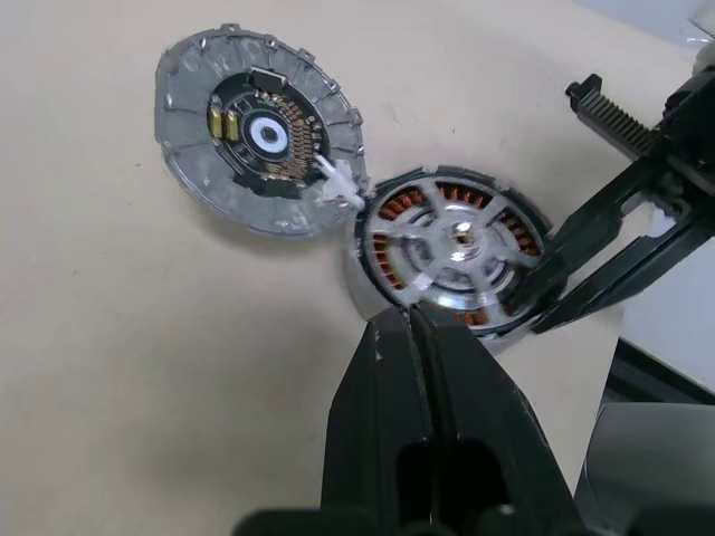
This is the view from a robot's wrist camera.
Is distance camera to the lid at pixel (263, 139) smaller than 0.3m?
yep

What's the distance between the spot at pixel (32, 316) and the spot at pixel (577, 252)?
197mm

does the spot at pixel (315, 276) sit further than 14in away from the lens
nope

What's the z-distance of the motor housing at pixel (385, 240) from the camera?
176mm

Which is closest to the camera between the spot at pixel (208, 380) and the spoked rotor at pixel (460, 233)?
the spot at pixel (208, 380)

